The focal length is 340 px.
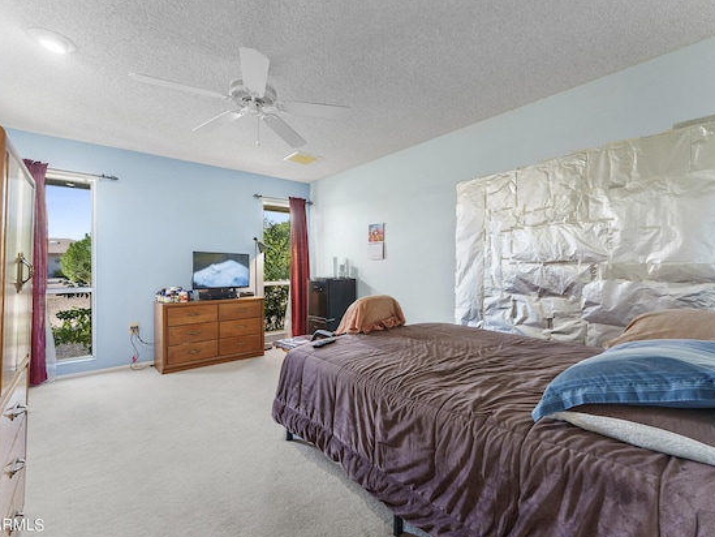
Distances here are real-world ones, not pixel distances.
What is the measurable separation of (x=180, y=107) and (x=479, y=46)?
8.33ft

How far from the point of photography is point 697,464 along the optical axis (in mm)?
850

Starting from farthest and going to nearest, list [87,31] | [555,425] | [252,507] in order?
[87,31], [252,507], [555,425]

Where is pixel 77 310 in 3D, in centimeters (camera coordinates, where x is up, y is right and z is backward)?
(-51, -333, -413)

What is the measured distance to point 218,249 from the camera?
16.3 feet

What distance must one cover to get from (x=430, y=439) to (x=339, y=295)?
342 centimetres

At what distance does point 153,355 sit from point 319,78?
3927 mm

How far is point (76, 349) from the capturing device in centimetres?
414

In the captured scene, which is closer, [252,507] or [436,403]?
[436,403]

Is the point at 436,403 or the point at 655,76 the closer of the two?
the point at 436,403

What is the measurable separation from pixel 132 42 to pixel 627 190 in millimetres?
3467

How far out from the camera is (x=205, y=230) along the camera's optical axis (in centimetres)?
484

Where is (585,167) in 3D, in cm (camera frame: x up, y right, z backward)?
(77, 175, -255)

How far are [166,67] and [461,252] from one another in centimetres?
290

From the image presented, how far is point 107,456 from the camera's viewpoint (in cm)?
228

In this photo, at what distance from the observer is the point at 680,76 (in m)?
2.19

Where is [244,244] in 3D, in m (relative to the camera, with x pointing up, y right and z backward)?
(0.36, -1.71, -5.19)

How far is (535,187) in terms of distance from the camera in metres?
2.84

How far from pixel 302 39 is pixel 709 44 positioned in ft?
8.45

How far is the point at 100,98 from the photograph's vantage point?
2.95 meters

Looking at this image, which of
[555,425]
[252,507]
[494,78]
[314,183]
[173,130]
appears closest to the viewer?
[555,425]

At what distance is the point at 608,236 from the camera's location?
2.40 metres

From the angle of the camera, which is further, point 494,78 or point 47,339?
point 47,339
